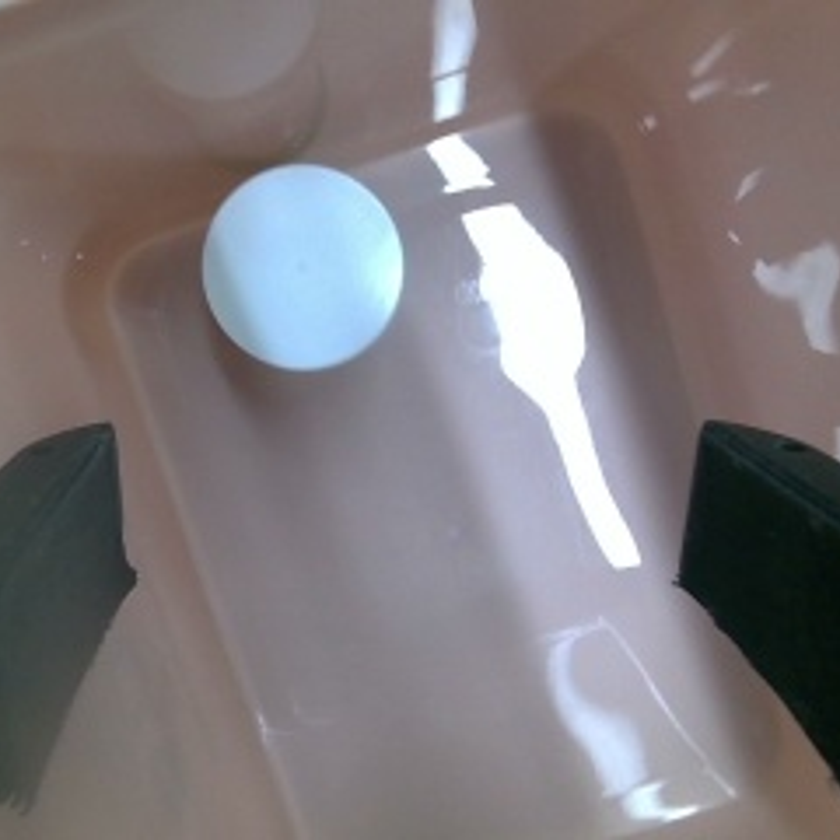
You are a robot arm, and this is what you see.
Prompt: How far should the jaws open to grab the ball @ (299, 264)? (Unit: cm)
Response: Maybe 3.9 centimetres.

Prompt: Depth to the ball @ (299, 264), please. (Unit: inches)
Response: It's about 5.9 inches away.

